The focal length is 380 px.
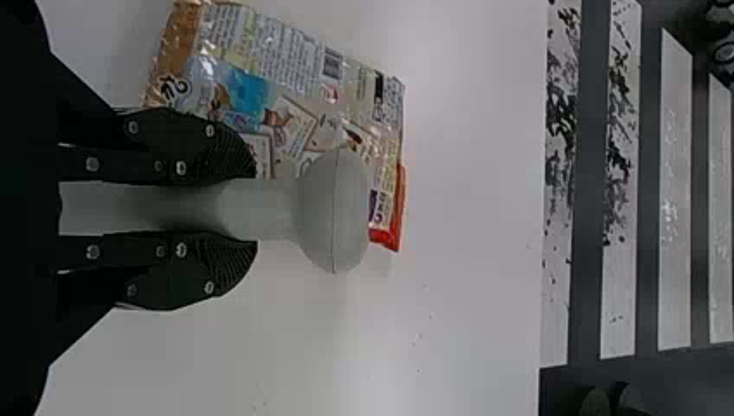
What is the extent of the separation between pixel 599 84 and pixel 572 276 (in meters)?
1.13

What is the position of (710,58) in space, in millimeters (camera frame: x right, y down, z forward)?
(2893, -1271, 3203)

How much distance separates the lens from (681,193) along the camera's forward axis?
2732mm

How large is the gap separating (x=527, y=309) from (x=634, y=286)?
228.7 centimetres

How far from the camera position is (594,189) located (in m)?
2.06

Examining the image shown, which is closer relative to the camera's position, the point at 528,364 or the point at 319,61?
the point at 319,61

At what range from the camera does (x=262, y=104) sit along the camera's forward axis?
266mm

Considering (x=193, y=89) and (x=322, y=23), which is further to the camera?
(x=322, y=23)

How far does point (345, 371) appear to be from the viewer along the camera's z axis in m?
0.35

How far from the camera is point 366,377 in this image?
0.36 m

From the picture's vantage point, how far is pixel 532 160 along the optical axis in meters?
0.52

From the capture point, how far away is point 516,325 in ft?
1.59

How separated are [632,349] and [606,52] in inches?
69.97

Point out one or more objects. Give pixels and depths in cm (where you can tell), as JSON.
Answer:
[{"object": "snack bag", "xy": [295, 96], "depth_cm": 28.0}, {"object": "scanner", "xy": [336, 210]}]

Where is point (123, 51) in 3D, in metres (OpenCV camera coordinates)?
(-0.173, -0.108, 0.259)

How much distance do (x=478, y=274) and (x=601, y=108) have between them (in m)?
2.17

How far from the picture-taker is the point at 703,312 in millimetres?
2868

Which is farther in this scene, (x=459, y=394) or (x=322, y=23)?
(x=459, y=394)
